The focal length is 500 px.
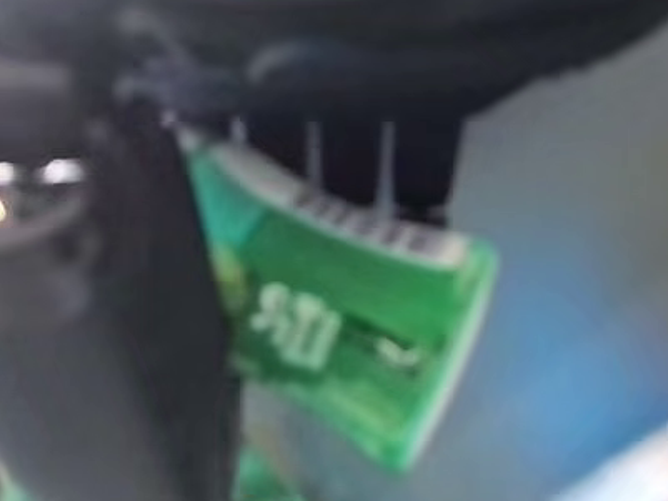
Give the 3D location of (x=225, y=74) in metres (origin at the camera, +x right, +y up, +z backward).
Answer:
(-0.013, 0.022, -0.060)

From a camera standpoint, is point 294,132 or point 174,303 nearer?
point 174,303

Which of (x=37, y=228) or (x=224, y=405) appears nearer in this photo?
(x=37, y=228)

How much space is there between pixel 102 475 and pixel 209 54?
52 millimetres

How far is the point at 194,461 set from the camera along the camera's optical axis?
0.070m

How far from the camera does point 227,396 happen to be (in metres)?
0.076

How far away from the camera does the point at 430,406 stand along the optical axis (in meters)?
0.076

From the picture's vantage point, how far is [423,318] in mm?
76

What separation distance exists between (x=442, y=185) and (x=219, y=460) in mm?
79

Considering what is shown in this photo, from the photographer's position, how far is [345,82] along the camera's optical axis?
0.212 feet

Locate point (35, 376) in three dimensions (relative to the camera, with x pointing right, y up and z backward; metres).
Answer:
(-0.030, -0.013, -0.052)

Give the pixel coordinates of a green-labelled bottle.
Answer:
(347, 320)

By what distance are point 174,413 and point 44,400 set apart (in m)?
0.015

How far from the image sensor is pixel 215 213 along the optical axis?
0.260ft

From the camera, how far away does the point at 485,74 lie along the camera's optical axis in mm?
63

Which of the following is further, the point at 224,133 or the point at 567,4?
the point at 224,133

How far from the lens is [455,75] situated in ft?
0.205
